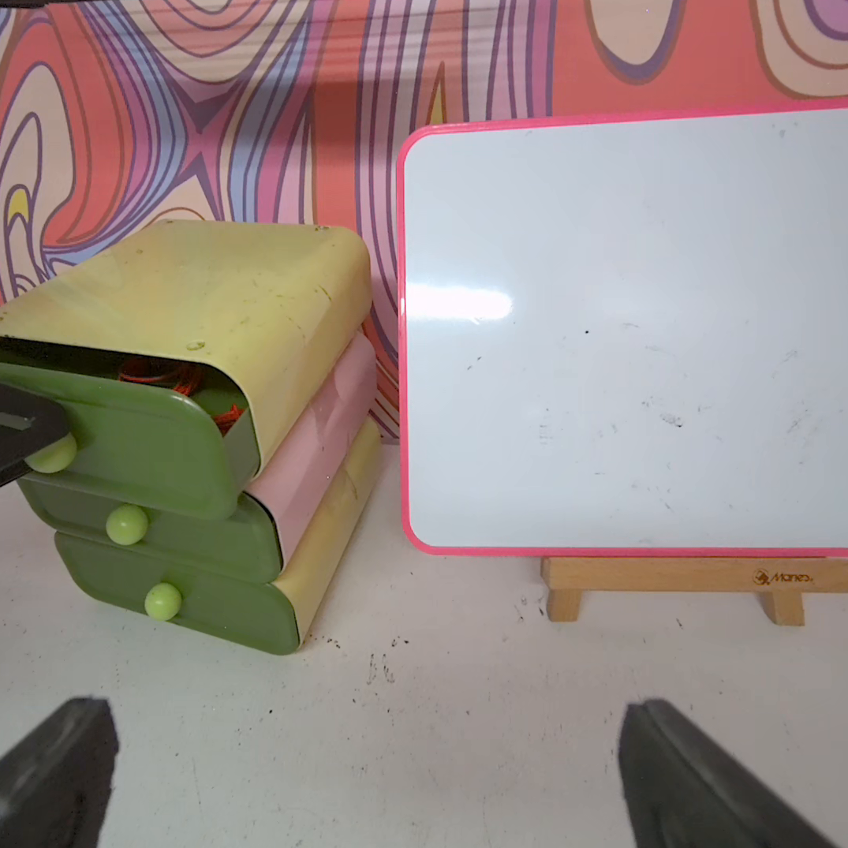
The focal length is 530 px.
[request] By how much, and which way, is the drawer at column 217, row 301 off to the side of the gripper? A rough figure will do. Spell it out.
[reply] Left by nine centimetres
[request] camera to the drawer at column 217, row 301 distance pls
A rough figure will do. Spell it out.
[reply] Thirty centimetres
